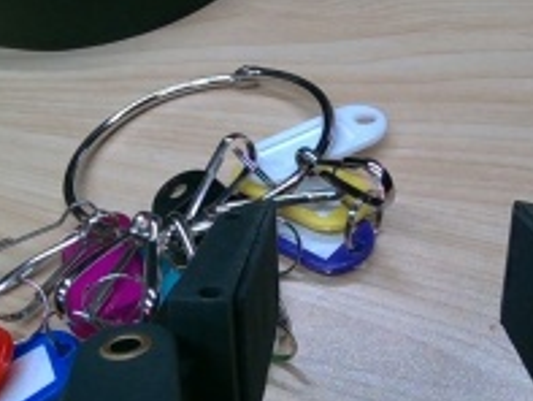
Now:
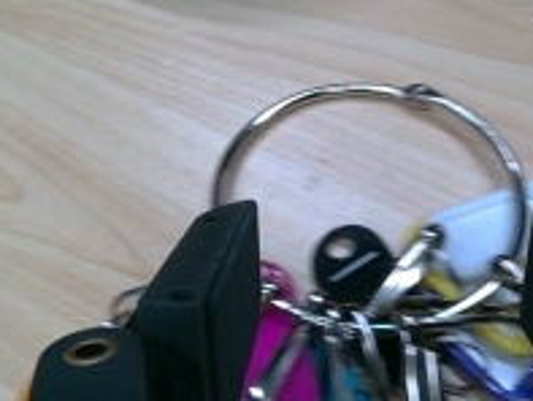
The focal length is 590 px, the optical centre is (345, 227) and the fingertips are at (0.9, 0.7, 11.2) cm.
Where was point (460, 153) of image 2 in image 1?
[287, 109]
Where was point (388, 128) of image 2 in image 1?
[224, 106]
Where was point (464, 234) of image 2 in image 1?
[278, 151]
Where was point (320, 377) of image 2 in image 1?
[148, 276]
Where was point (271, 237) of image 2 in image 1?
[124, 200]
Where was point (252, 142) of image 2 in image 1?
[107, 139]
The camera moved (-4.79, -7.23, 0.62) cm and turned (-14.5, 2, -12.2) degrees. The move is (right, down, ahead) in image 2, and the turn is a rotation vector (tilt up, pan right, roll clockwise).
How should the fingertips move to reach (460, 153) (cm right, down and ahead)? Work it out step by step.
In image 1: (287, 109)
Lens distortion: small
With the camera's turn undone = (287, 109) rotated by (14.5, -2, 12.2) degrees = (306, -71)
Shift in y = -71 - 153 = -224 px
Pixels from centre = -71 - 227 = -298 px
Depth = (focal length × move down - pixels from centre × move ahead) / shift = (590 × (-7.23) - (-298) × 0.62) / (-224) = (-4265.7 - (-184.76)) / (-224) = -4080.94 / (-224) = 18.2 cm
Right of the camera = (x - centre x) × depth / focal length = (460 - 345) × 18.2 / 590 = 3.5 cm
Down from the camera = (y - centre y) × depth / focal length = (153 - 227) × 18.2 / 590 = -2.3 cm
From the fingertips = (right, down, depth) - fingertips = (3.5, -2.3, 18.2) - (0.9, 0.7, 11.2) = (2.6, -3.0, 7.0) cm
Would closing now pinch that exact spot? no
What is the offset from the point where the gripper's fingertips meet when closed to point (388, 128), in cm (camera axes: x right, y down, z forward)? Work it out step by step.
In image 1: (224, 106)
Lens distortion: small
With the camera's turn undone = (224, 106) rotated by (14.5, -2, 12.2) degrees = (238, -91)
Shift in y = -91 - 128 = -219 px
Pixels from centre = -91 - 227 = -318 px
Depth = (focal length × move down - pixels from centre × move ahead) / shift = (590 × (-7.23) - (-318) × 0.62) / (-219) = (-4265.7 - (-197.16)) / (-219) = -4068.54 / (-219) = 18.6 cm
Right of the camera = (x - centre x) × depth / focal length = (388 - 345) × 18.6 / 590 = 1.4 cm
Down from the camera = (y - centre y) × depth / focal length = (128 - 227) × 18.6 / 590 = -3.1 cm
From the fingertips = (right, down, depth) - fingertips = (1.4, -3.1, 18.6) - (0.9, 0.7, 11.2) = (0.5, -3.8, 7.4) cm
Would closing now pinch that exact spot? no
